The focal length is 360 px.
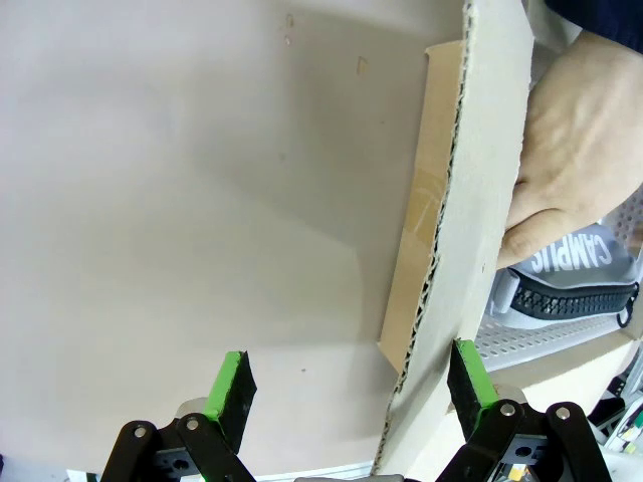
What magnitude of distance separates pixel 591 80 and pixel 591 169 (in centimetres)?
5.0

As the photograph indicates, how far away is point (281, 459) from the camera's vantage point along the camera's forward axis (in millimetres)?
342

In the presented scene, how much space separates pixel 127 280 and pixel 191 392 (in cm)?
11.3

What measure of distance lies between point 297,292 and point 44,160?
209mm

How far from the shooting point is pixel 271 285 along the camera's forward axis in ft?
0.879

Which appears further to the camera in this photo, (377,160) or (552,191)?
(377,160)

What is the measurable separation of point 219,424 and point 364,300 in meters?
0.208

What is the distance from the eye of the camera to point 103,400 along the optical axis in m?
0.259

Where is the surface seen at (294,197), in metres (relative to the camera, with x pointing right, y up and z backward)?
(-0.019, 0.034, -0.250)

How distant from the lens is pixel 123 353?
0.251 metres

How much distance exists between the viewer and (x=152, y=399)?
0.893ft

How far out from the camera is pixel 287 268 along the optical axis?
10.50 inches

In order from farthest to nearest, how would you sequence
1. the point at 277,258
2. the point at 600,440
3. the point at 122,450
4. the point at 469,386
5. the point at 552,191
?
the point at 600,440
the point at 277,258
the point at 552,191
the point at 469,386
the point at 122,450

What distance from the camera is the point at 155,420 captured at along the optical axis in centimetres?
28.0

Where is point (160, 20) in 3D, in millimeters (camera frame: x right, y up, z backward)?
(-102, 142, -183)

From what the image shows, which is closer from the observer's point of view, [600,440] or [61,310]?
[61,310]

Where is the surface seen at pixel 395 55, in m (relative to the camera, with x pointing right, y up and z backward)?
(0.052, 0.136, -0.233)

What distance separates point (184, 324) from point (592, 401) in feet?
1.597

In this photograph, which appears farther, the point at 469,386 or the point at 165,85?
the point at 165,85

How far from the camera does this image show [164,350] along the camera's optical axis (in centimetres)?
26.0

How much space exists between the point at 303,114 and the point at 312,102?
0.40 inches

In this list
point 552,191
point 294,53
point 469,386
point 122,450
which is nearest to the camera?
point 122,450

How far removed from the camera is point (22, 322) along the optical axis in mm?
217
